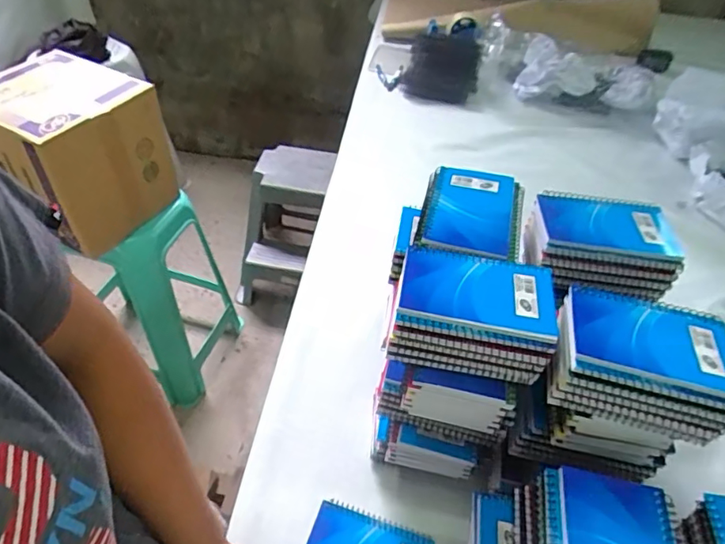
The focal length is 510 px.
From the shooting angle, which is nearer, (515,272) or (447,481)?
(515,272)

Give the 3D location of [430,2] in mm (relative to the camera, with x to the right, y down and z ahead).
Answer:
(237, -937, 1790)

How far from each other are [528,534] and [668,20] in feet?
6.205

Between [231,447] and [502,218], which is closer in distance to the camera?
[502,218]

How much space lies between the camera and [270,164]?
1.775 metres

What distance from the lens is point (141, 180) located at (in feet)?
3.797

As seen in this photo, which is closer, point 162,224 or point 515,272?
point 515,272

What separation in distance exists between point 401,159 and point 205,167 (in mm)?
1225

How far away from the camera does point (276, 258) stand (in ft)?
5.675

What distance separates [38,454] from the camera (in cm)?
20.6

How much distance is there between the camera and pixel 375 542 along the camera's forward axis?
0.554 meters

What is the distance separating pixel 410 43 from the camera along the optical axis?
4.522 feet

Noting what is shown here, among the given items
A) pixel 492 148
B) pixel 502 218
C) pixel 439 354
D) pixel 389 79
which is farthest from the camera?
pixel 389 79

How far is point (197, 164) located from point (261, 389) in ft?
3.914

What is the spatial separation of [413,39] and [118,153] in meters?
0.794

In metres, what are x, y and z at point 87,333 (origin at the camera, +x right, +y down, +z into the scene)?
(-0.174, 0.039, 0.325)

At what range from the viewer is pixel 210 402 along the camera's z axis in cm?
155.9

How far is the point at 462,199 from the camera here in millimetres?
538

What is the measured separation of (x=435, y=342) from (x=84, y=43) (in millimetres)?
1875

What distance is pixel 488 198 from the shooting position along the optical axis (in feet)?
1.773

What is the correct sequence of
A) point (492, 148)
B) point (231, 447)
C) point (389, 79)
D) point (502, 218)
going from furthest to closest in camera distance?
point (231, 447)
point (389, 79)
point (492, 148)
point (502, 218)

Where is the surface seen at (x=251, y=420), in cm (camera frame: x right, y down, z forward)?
(-33.7, 44.8, 155.6)

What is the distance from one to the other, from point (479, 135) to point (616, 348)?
0.840 metres
